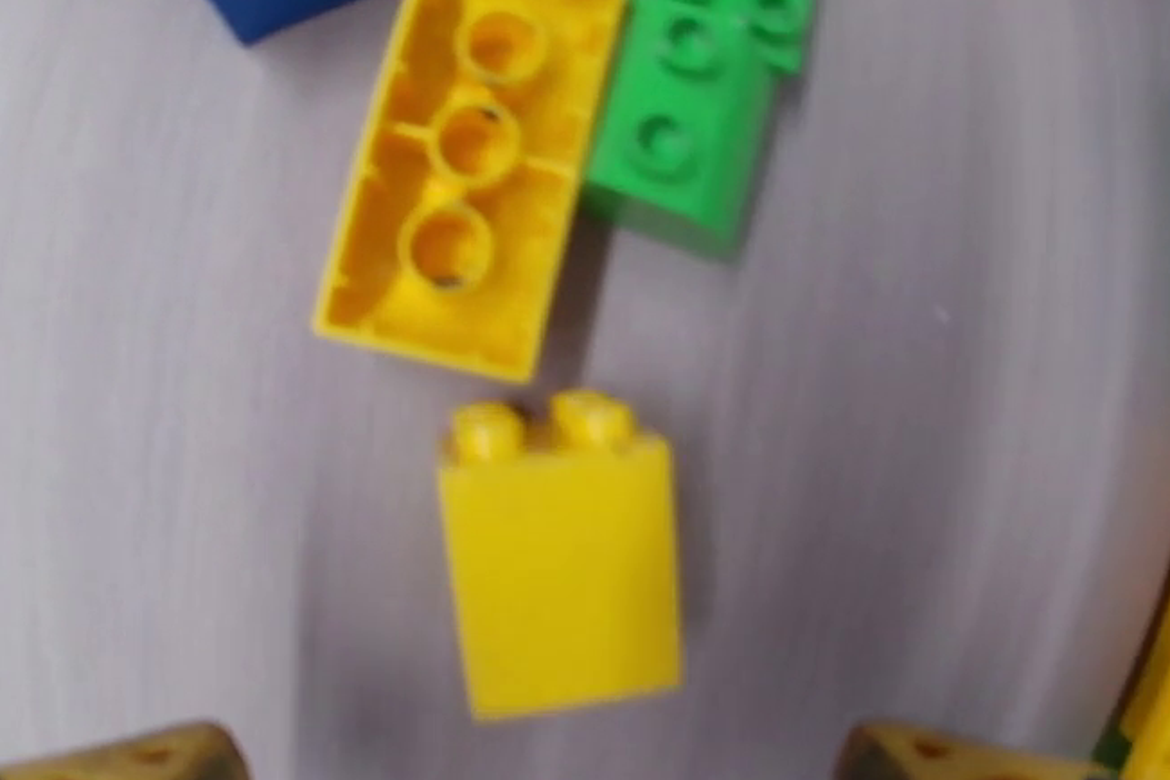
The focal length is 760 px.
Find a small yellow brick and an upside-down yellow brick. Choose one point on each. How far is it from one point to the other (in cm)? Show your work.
Small yellow brick: pixel (561, 572), depth ≈ 10.3 cm
Upside-down yellow brick: pixel (471, 157), depth ≈ 10.9 cm
Gap across the image ≈ 6.2 cm
Depth gap = 10.9 − 10.3 = 0.6 cm
Total distance = √(gap across the image² + depth gap²) = √(6.2² + 0.6²) = 6.2 cm
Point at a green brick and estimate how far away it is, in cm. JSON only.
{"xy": [719, 33], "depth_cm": 9.7}
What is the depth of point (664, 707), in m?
0.14
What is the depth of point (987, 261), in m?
0.14
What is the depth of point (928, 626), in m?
0.15
